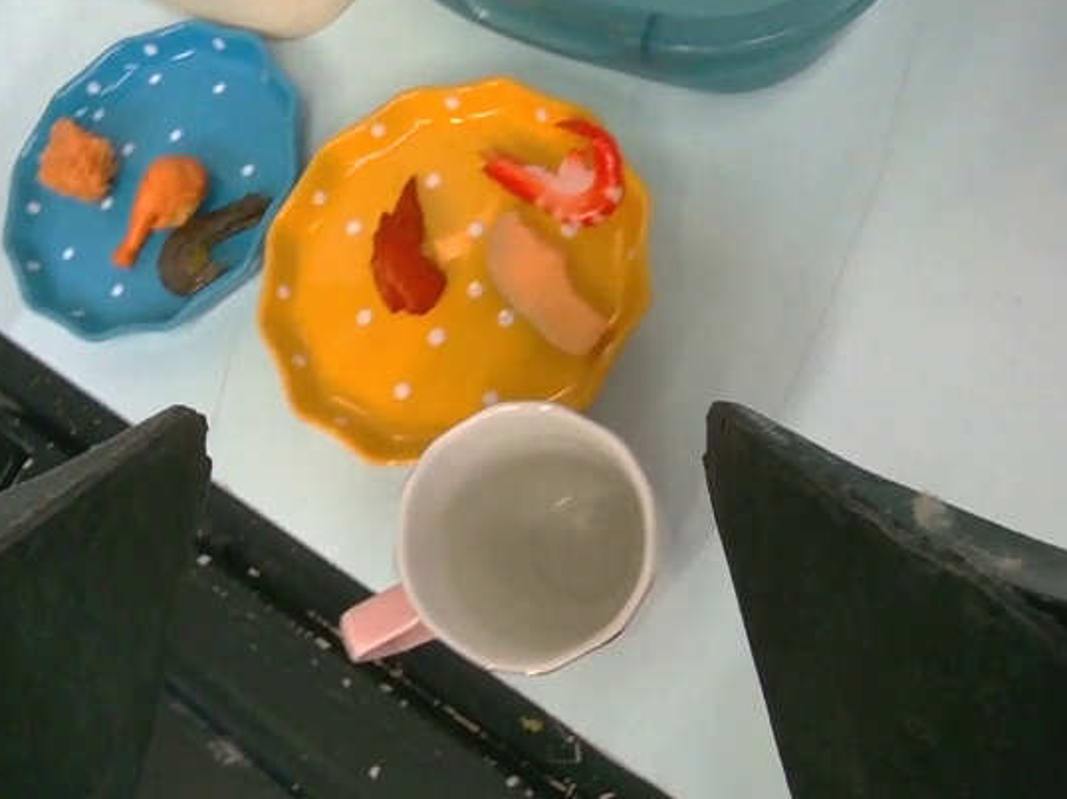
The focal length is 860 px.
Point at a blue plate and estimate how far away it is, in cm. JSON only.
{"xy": [185, 94], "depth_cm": 50.7}
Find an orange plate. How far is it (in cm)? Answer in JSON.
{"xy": [389, 373], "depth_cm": 40.8}
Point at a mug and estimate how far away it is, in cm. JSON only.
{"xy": [528, 500], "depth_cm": 33.9}
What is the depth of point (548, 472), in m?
0.325
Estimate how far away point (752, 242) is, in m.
0.380
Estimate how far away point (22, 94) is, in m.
0.569
